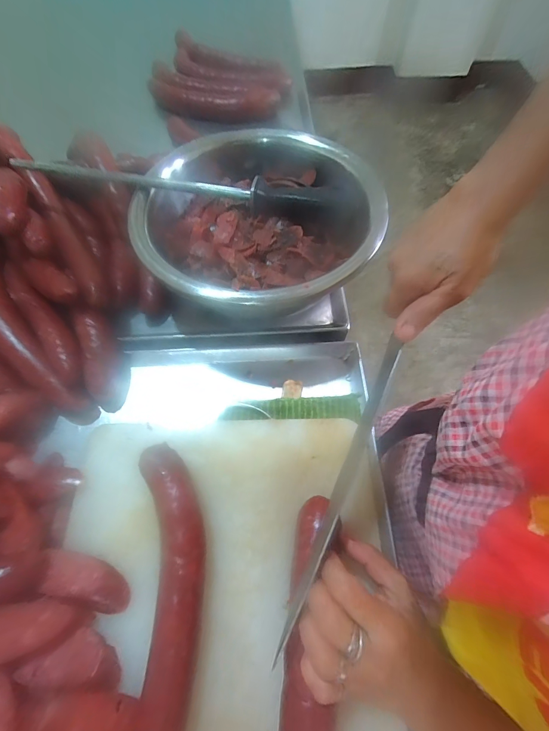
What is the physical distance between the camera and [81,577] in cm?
29.2

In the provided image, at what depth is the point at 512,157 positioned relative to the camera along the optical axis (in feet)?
0.841

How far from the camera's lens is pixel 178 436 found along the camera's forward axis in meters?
0.354

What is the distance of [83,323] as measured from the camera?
1.253 feet

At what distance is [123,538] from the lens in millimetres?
311

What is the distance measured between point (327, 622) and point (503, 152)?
1.185 feet

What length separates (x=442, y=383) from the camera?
1.374 m

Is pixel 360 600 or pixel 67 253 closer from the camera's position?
pixel 360 600

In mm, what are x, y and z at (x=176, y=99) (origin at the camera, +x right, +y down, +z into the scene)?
(-180, -491, 620)

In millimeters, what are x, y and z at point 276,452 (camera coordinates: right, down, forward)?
(2, 91, 353)

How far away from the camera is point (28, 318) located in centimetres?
39.6

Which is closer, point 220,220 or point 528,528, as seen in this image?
point 528,528

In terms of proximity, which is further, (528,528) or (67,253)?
(67,253)

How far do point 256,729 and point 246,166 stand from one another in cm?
64.4

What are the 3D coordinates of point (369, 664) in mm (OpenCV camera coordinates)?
(61, 191, 215)

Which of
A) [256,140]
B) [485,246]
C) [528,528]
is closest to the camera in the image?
[528,528]

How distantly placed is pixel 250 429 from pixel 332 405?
0.099 metres

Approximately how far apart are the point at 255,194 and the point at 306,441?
276 millimetres

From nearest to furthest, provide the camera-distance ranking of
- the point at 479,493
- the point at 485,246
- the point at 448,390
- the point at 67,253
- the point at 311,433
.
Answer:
the point at 479,493, the point at 485,246, the point at 311,433, the point at 67,253, the point at 448,390

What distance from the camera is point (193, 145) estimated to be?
475mm

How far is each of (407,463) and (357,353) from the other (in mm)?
144

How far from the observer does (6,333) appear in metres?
0.380

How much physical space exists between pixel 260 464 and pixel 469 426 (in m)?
0.203
